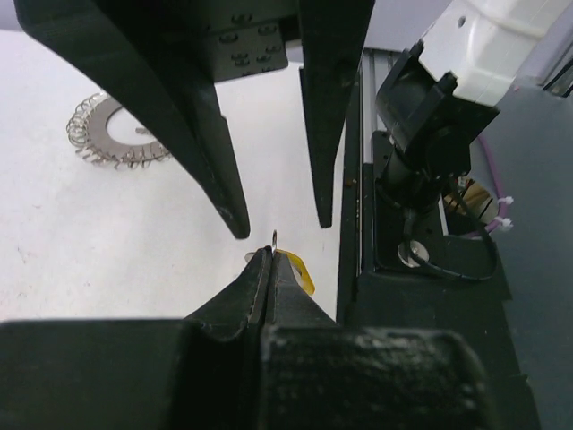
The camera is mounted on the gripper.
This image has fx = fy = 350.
**Question:** I'm wondering how far the spot at pixel (261, 152) is from the spot at pixel (379, 401). Answer in millimetres. No need to be exact.
**Answer:** 405 millimeters

**Question:** Roughly how far is the spot at pixel (537, 280) from the spot at pixel (127, 210) in the actual scene (millimetres)? No need to be exact.
**Answer:** 413 millimeters

**Question:** In this picture, how far from the camera is the spot at pixel (158, 25) (millimetres)? No need to be exact.
**Answer:** 115 millimeters

**Question:** What depth does the camera see the spot at pixel (537, 280) at (millimetres)? No need to be exact.
**Answer:** 337 millimeters

**Question:** In the actual world, the spot at pixel (305, 33) is how far from the spot at pixel (158, 25) (millimetres)? No need to be exact.
**Answer:** 51 millimeters

